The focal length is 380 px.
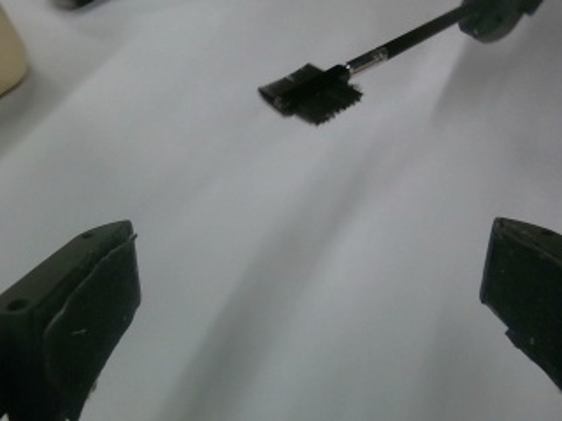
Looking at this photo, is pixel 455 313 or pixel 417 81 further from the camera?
pixel 417 81

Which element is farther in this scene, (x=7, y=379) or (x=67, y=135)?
(x=67, y=135)

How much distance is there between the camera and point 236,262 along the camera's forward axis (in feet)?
0.56

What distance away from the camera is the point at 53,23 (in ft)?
0.74

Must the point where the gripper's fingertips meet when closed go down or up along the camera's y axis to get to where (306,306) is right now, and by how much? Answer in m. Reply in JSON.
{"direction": "down", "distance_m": 0.034}

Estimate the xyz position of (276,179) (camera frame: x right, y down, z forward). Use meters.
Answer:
(-0.002, -0.015, 0.193)

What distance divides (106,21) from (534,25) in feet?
0.95

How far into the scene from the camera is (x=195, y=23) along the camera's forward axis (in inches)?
9.35

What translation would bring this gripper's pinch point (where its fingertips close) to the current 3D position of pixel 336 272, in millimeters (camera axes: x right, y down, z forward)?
(18, 21, 60)

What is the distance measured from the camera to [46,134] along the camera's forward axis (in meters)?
0.19

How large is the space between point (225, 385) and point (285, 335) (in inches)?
1.20

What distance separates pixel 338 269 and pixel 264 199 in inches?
1.92

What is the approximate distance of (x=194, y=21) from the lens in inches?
9.39

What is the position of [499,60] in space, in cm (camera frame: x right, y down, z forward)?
(14.3, -9.8, 25.0)

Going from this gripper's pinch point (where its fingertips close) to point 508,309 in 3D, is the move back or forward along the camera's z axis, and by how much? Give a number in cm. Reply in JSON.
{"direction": "back", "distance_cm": 2.8}

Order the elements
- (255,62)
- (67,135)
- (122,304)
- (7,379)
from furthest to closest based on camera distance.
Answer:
(255,62) > (67,135) > (122,304) > (7,379)

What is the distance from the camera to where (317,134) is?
20.8 centimetres

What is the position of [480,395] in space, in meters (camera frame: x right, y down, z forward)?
(0.082, 0.076, 0.157)

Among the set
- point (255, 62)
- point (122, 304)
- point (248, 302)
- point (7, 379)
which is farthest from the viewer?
point (255, 62)

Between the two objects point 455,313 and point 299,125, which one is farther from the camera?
point 299,125

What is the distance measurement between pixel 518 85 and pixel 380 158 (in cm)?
11.6

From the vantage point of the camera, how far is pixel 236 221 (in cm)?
18.0

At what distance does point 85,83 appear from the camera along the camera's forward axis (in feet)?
0.68

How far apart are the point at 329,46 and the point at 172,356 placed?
0.654ft

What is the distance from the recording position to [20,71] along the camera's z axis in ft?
0.64

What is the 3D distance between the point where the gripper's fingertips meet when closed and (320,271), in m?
0.06

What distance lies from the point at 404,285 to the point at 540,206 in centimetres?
9.1
